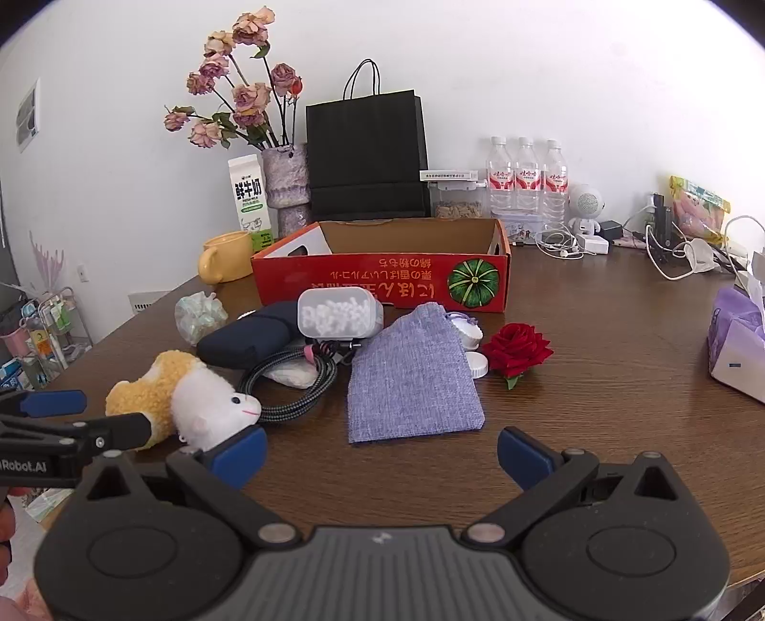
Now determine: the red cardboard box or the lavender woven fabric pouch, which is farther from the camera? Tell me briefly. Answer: That's the red cardboard box.
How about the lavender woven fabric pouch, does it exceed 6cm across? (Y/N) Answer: Y
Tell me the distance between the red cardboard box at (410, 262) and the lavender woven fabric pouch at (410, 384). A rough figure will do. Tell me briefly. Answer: Around 17cm, point to point.
